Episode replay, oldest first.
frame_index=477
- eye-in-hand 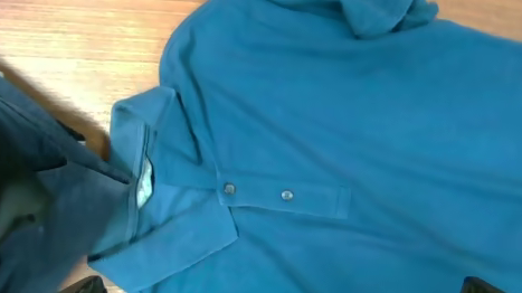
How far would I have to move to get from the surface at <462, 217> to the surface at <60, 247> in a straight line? 0.415 m
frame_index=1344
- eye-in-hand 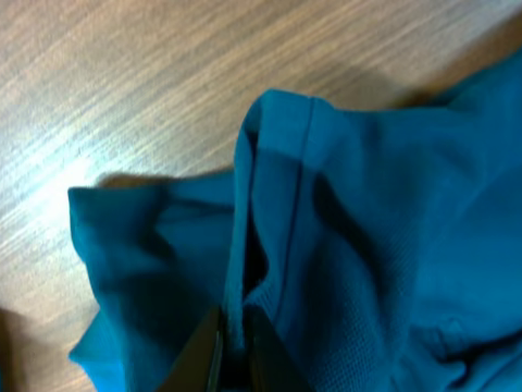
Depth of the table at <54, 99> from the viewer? 0.216 m
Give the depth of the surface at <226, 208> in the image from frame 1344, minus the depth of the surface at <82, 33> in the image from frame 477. -0.175 m
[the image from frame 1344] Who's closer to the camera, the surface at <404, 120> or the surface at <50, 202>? The surface at <404, 120>
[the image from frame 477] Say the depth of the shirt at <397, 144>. 0.411 m
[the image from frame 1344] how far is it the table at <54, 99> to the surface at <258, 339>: 0.215 m
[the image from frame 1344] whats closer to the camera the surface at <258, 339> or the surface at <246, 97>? The surface at <258, 339>
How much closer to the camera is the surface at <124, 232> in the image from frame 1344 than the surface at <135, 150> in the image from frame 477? 0.158 m
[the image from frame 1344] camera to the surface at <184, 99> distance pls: 0.212 m
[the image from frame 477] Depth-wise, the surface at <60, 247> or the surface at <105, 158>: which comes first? The surface at <60, 247>
